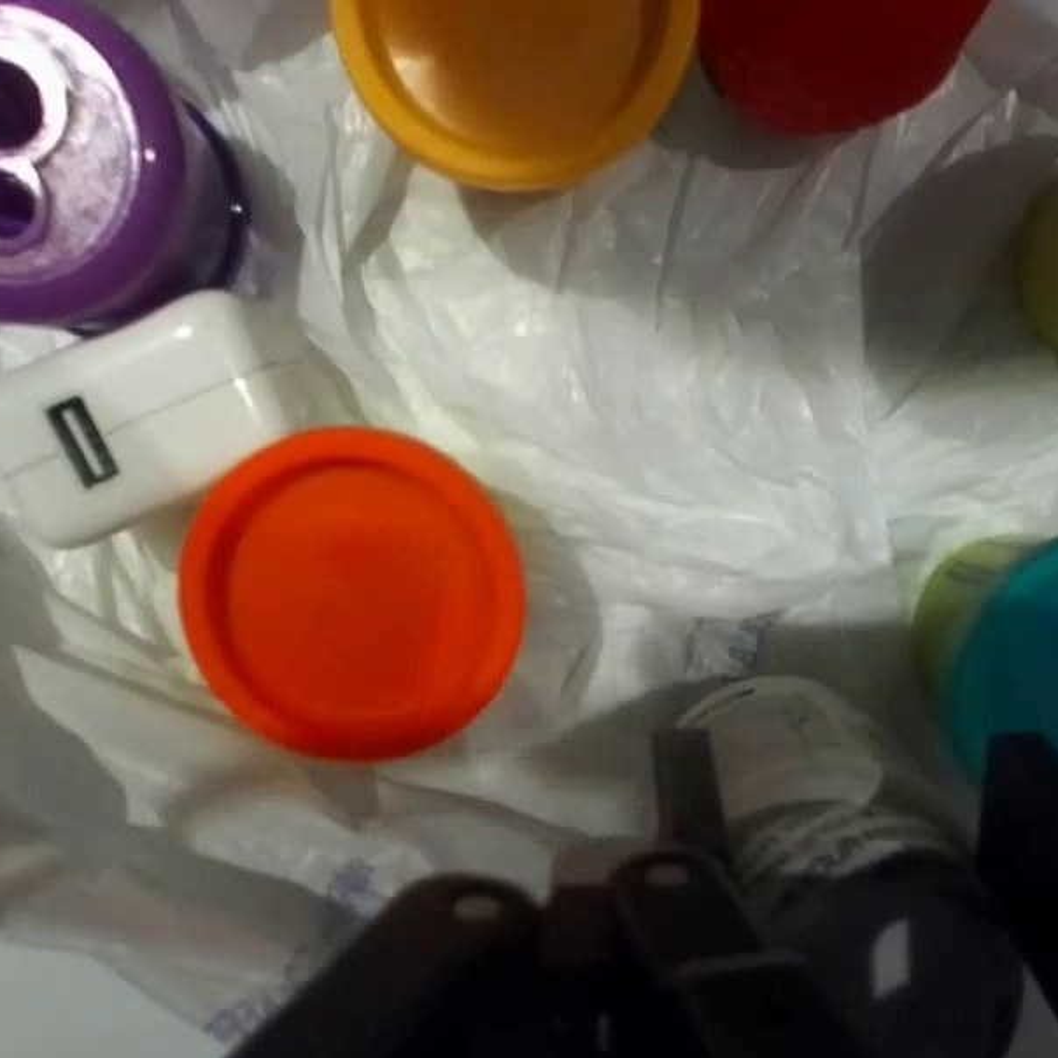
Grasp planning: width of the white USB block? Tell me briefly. I'd put it at 26 mm.
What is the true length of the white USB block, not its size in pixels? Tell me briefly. Around 50 mm long.
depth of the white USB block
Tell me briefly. The white USB block sits about 192 mm away.
